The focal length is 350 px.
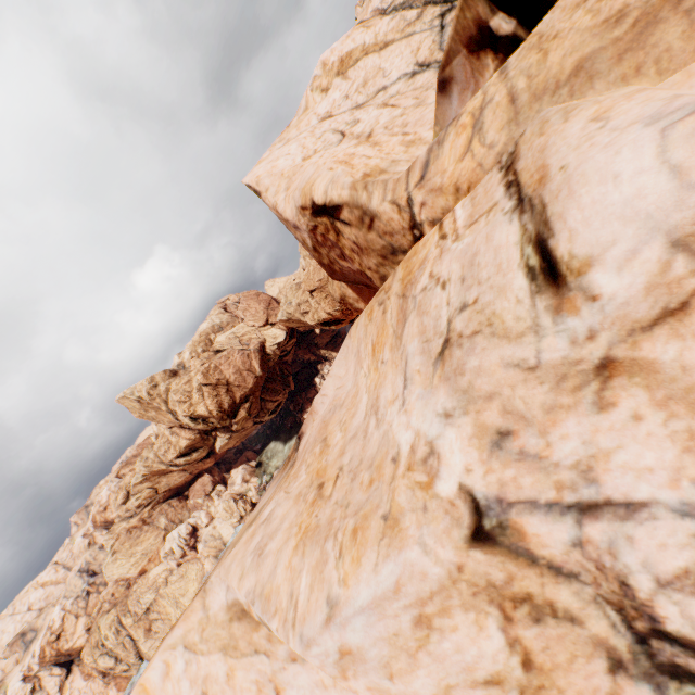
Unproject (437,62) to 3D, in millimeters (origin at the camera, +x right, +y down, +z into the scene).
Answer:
(3783, -12036, 14672)

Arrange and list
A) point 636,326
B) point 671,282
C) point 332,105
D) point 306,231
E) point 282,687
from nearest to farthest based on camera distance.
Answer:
1. point 671,282
2. point 636,326
3. point 282,687
4. point 306,231
5. point 332,105

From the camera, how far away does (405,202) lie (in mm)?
8555

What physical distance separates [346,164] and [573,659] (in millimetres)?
12243

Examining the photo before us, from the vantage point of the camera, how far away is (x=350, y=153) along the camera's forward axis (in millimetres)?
12117

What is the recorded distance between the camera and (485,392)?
5.00m

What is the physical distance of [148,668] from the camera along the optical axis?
9719mm

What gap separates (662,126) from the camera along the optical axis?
3574mm

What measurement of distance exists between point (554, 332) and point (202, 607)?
33.9 ft

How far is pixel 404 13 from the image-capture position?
1619 cm

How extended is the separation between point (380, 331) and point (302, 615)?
19.4 feet

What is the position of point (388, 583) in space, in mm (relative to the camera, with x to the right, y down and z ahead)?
(597, 3465, 5098)

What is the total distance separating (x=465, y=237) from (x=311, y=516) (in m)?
6.25

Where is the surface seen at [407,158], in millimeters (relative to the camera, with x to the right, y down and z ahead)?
(1802, -5666, 10391)

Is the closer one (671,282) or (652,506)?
(671,282)

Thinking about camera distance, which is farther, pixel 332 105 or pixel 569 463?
pixel 332 105

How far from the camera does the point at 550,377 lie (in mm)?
4348

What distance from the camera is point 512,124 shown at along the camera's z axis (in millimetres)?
6516

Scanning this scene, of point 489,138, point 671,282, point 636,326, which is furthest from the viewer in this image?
point 489,138

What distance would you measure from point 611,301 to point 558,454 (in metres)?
2.01

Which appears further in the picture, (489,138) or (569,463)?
(489,138)

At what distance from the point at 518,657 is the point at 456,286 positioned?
210 inches

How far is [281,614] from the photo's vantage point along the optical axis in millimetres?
6160
